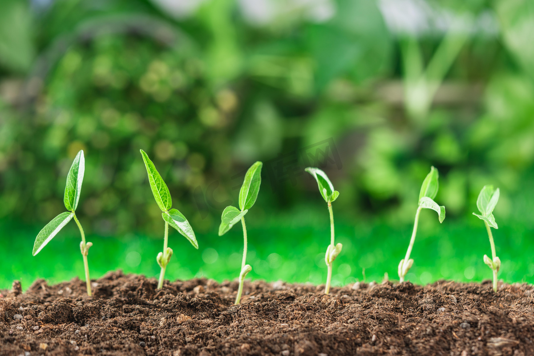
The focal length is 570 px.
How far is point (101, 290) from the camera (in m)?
0.43
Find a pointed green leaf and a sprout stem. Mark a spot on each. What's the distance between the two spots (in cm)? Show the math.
Pointed green leaf: pixel (157, 184), depth ~ 39.1 cm
Sprout stem: pixel (331, 243), depth ~ 40.1 cm
Offset in the image plane ~ 12.6 cm
Depth offset = 40.1 - 39.1 = 1.0 cm
Distance = sqrt(offset in the image plane**2 + depth offset**2) = sqrt(12.6**2 + 1.0**2) = 12.6 cm
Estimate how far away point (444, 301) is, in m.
0.40
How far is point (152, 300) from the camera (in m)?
0.42
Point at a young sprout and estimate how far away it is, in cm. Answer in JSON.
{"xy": [68, 216], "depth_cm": 39.5}
